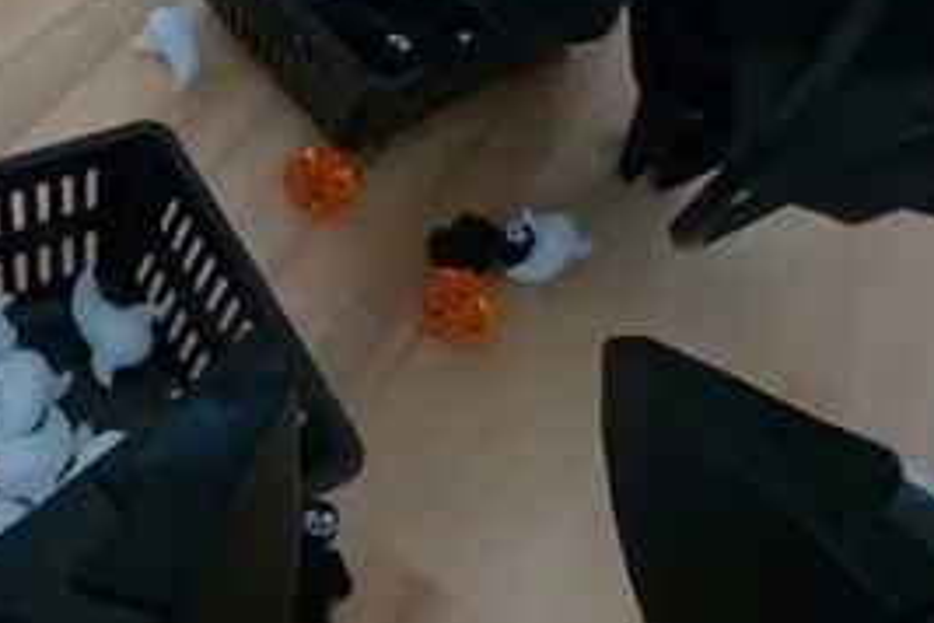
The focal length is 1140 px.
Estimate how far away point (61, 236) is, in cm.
31.1
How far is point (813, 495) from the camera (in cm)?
7.3
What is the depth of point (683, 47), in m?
0.350
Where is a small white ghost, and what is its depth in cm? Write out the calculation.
Location: (113, 327)
Endpoints: (70, 312), (146, 356)
Span in the image = √((146 - 70)² + (356 - 312)²) = 88 px
Real span ≈ 2.5 cm
Depth = focal length × real span / span in the image = 1140 × 2.5 / 88 = 32.4 cm
